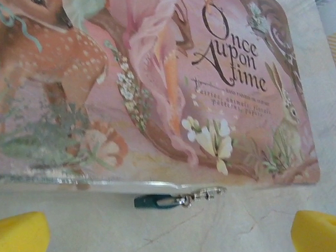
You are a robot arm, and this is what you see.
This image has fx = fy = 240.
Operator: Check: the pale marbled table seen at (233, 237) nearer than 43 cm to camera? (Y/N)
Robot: Y
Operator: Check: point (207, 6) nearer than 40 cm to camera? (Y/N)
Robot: Y
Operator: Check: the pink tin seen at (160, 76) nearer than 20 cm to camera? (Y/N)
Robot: Y
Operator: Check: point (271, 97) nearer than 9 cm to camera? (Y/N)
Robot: N
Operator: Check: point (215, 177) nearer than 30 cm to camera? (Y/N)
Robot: Y
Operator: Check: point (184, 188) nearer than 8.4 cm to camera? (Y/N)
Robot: N
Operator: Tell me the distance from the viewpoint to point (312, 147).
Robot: 20 cm
